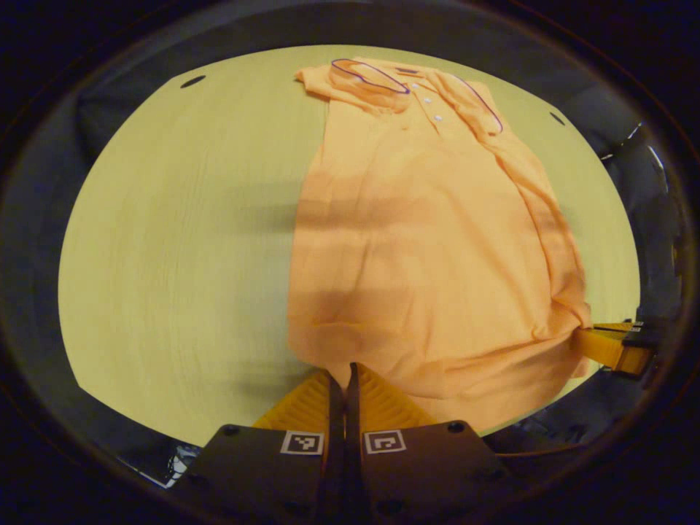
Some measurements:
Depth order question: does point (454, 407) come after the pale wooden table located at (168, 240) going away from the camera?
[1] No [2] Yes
[1]
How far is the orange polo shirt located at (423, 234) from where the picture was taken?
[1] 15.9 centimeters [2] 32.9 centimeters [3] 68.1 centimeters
[1]
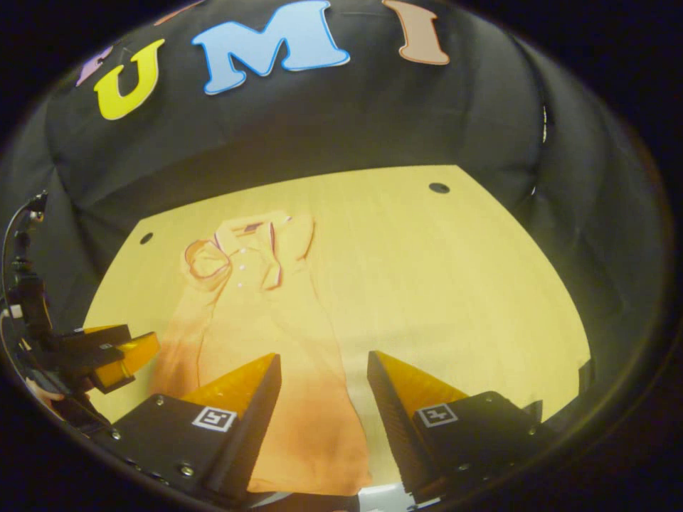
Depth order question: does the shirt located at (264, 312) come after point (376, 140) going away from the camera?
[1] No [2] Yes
[1]
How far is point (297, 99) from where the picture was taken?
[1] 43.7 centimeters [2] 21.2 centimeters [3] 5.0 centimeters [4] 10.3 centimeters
[1]
